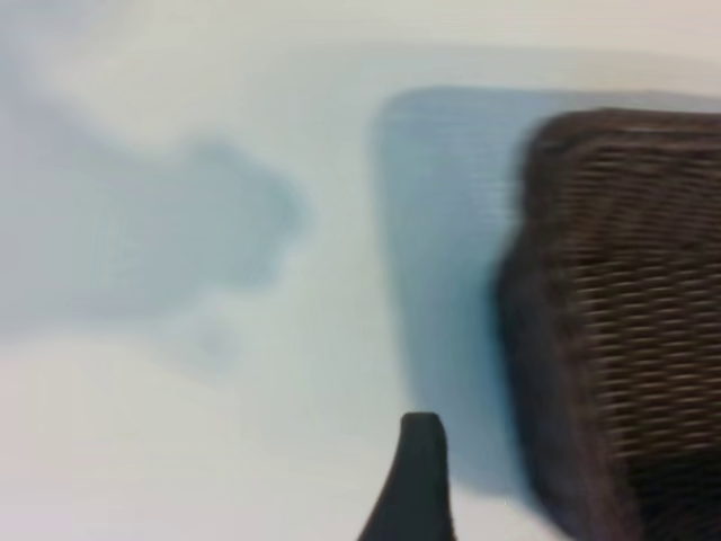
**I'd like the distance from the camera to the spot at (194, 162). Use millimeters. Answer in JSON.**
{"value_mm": 266}

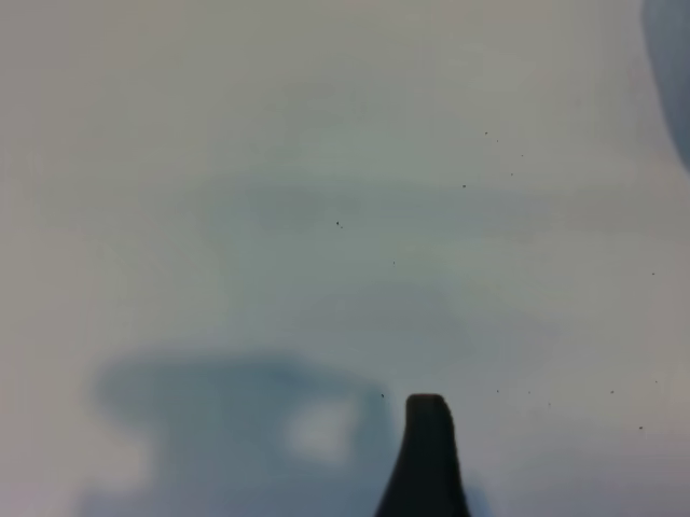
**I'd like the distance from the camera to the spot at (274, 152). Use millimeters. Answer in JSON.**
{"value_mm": 195}

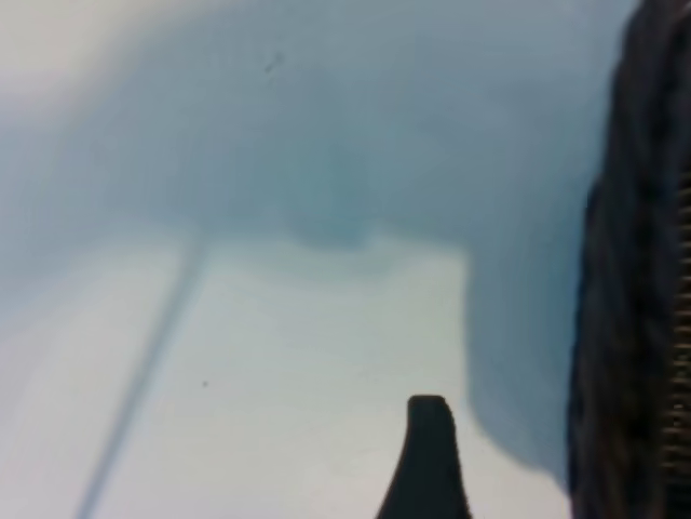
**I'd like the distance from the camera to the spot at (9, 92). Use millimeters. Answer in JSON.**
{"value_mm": 196}

